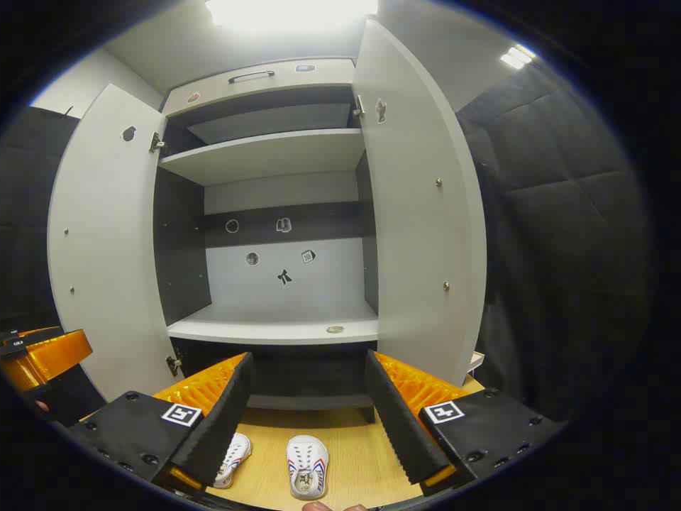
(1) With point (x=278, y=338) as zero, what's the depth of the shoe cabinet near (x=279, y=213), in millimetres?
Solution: The depth offset of the shoe cabinet near (x=279, y=213) relative to point (x=278, y=338) is 270 millimetres.
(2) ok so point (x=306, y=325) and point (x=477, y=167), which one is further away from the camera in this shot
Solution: Of point (x=306, y=325) and point (x=477, y=167), the one sitting further away is point (x=477, y=167).
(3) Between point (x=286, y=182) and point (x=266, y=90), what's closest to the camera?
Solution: Out of point (x=286, y=182) and point (x=266, y=90), closest to the camera is point (x=266, y=90).
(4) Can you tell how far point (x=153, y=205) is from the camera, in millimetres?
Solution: Measured from the camera, point (x=153, y=205) is 354 millimetres away.
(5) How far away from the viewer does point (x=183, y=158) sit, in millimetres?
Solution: The z-distance from the camera to point (x=183, y=158) is 373 millimetres.
